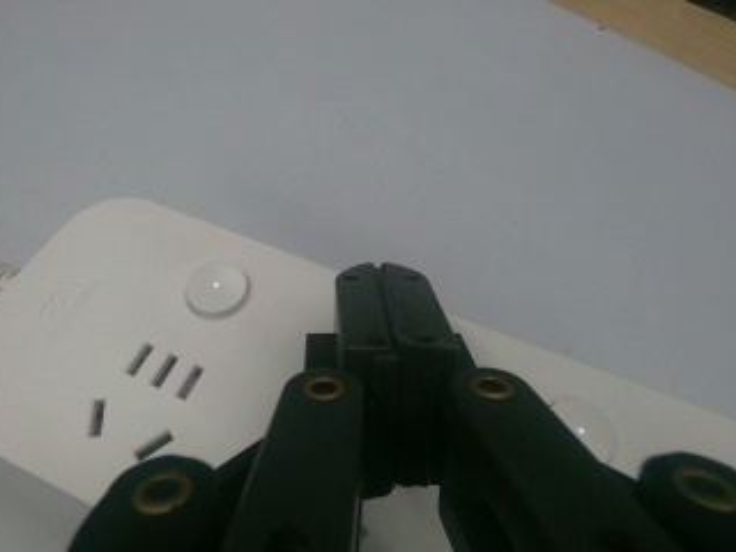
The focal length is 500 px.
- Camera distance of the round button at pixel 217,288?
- Roughly 11.1 cm.
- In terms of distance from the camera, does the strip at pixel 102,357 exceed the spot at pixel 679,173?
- no
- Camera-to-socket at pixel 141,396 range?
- 9.7 cm from the camera.
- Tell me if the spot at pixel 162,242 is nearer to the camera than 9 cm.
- no
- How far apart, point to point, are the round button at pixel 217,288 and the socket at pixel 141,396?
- Best guess: 2.8 cm.
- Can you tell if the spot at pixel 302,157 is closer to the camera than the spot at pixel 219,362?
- no
